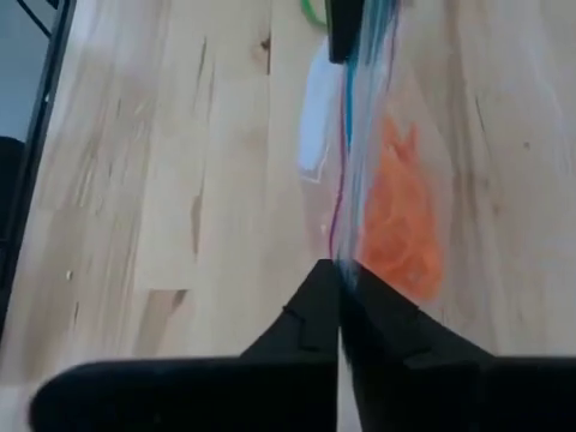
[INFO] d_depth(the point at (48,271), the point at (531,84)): 5.1 centimeters
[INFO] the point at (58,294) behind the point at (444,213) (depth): 5.2 centimeters
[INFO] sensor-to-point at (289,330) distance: 6.8 centimeters
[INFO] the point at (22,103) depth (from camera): 33.3 centimeters
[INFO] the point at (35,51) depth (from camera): 34.9 centimeters
